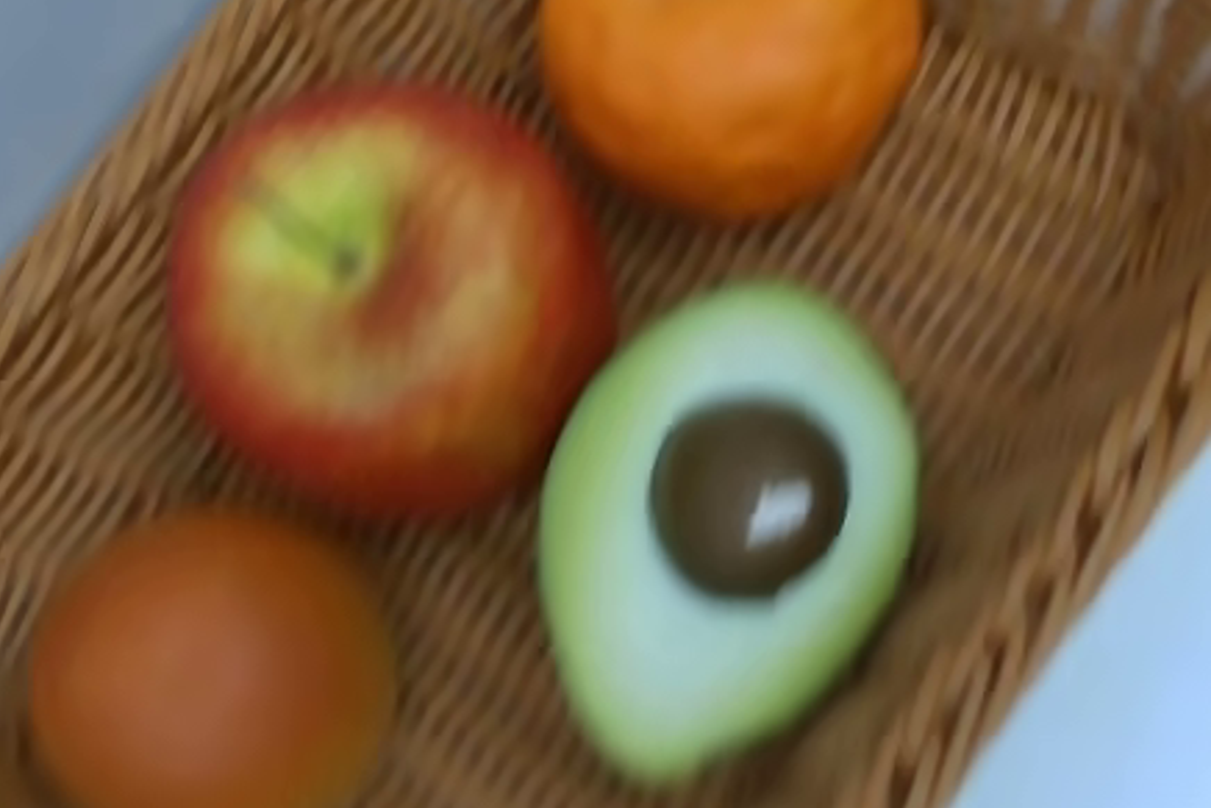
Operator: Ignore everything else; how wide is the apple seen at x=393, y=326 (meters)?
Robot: It's about 0.072 m across.
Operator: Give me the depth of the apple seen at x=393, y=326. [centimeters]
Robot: Roughly 26.4 cm.
